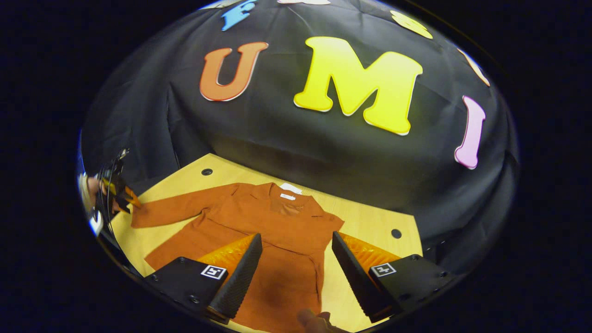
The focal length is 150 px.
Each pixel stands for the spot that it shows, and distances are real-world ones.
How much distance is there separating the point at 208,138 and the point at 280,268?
68.2 cm

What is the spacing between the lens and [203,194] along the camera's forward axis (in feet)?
1.549

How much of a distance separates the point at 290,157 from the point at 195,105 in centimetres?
54.9

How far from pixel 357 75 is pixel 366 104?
10.4 centimetres

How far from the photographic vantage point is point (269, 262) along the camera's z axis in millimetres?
312

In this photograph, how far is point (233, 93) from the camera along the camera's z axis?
1.489 ft

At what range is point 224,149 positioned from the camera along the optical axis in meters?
0.638

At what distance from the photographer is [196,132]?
2.035 feet

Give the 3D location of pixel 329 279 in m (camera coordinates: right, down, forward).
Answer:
(0.089, 0.330, 0.285)

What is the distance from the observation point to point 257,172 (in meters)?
0.662

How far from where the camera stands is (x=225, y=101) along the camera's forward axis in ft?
1.571

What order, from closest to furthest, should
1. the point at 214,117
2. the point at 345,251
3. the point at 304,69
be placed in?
the point at 345,251 < the point at 304,69 < the point at 214,117

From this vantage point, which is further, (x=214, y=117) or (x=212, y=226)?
(x=214, y=117)

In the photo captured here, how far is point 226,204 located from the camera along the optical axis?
452 millimetres

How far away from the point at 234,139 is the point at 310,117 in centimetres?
33.4

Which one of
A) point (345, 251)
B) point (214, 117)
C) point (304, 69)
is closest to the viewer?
point (345, 251)

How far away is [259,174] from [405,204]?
667 mm

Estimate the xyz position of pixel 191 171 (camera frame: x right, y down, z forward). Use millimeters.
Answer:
(-502, 6, 578)

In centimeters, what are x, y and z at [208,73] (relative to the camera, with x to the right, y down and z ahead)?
(-37.7, -47.2, 41.7)

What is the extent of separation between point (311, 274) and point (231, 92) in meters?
0.721

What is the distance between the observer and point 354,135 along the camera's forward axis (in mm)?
418

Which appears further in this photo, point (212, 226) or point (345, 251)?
point (212, 226)
